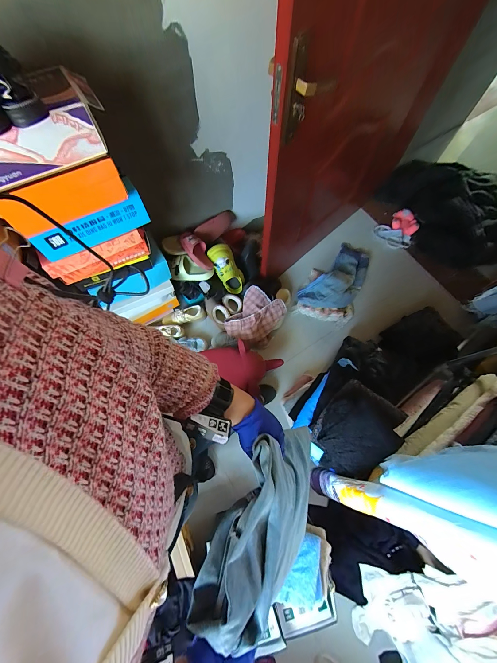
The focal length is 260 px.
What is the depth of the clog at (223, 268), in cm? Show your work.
Edges: (215, 244), (238, 294)
True span across the line of sight ≈ 28.4 cm
Apparent span = √((238 - 215)² + (294 - 244)²) = 55 px
Distance from the camera = focal length · true span / apparent span = 260 · 28.4 / 55 = 134.3 cm
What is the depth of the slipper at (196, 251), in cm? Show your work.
Edges: (184, 233), (212, 269)
True span across the line of sight ≈ 22.2 cm
Apparent span = √((212 - 184)² + (269 - 233)²) = 46 px
Distance from the camera = focal length · true span / apparent span = 260 · 22.2 / 46 = 125.5 cm
